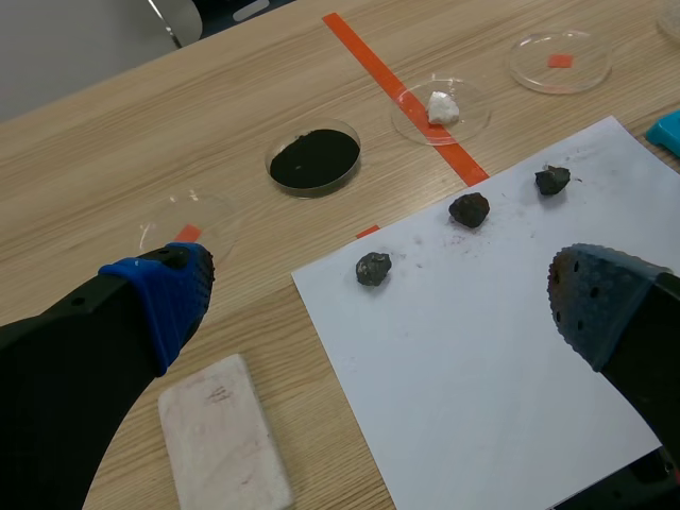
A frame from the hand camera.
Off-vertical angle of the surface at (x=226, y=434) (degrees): 89 degrees
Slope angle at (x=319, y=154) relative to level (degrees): 2 degrees
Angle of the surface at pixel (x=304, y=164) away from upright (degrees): 88 degrees
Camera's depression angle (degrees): 56 degrees
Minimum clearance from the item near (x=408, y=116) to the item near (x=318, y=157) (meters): 0.036 meters
